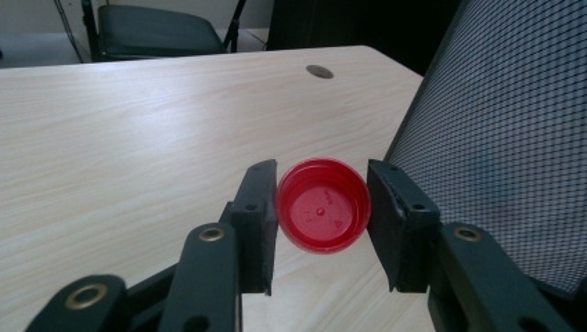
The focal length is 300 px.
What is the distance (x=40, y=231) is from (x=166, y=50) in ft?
2.92

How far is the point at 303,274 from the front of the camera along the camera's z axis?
0.22 meters

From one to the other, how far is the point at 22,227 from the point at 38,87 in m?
0.18

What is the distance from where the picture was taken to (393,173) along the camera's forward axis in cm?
8.9

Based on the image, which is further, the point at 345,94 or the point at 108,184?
the point at 345,94

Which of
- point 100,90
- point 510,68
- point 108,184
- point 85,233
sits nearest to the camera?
point 510,68

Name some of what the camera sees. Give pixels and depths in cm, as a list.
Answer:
- red bottle cap (321, 213): 9.5 cm

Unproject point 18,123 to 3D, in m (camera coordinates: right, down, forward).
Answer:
(-0.240, -0.037, 0.260)

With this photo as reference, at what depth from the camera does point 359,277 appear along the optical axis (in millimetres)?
234

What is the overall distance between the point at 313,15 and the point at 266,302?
161.9cm

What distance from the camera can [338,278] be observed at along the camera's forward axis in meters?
0.23

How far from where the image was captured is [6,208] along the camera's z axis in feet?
0.67

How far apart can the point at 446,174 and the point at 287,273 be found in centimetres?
13.4

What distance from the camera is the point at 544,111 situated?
0.510 feet

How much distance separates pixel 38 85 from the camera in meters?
0.30

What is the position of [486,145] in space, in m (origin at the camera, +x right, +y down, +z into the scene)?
(0.118, -0.012, 0.182)

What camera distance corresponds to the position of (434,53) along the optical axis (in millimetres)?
1331
